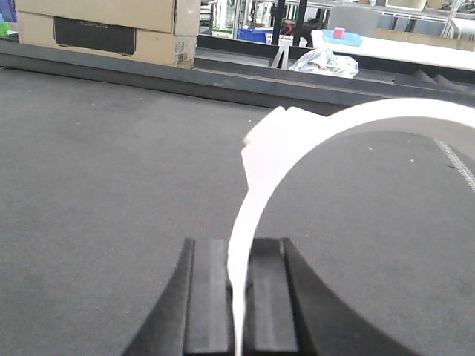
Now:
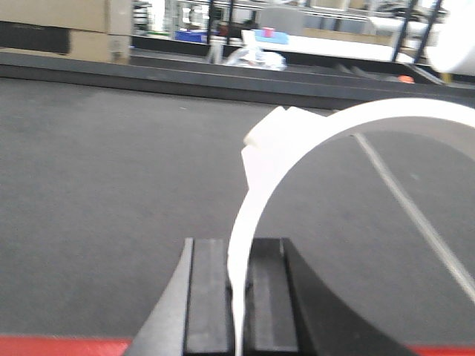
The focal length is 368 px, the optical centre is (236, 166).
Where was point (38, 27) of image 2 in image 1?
[105, 25]
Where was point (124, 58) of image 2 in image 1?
[188, 60]
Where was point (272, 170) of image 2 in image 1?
moved
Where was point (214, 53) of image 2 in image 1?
[280, 54]
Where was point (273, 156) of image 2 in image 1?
moved
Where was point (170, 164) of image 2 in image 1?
[235, 189]
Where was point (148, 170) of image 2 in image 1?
[211, 196]
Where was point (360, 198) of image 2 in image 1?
[470, 254]
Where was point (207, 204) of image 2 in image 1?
hidden
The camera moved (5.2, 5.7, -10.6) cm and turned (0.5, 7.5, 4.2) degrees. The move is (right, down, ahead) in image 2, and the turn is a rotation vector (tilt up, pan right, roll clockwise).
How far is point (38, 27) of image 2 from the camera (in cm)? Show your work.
In image 1: (105, 25)
Lens distortion: small
Without the rotation = (105, 25) rotated by (-0.5, -7.5, -4.2) degrees = (38, 33)
Shift in y = 33 - 27 = 6 px, too small to triangulate
Depth by eye: about 109.1 cm
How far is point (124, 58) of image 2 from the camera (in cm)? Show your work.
In image 1: (188, 60)
Lens distortion: small
Without the rotation = (188, 60) rotated by (-0.5, -7.5, -4.2) degrees = (130, 66)
Shift in y = 66 - 58 = 8 px, too small to triangulate
Depth by eye: about 123.6 cm
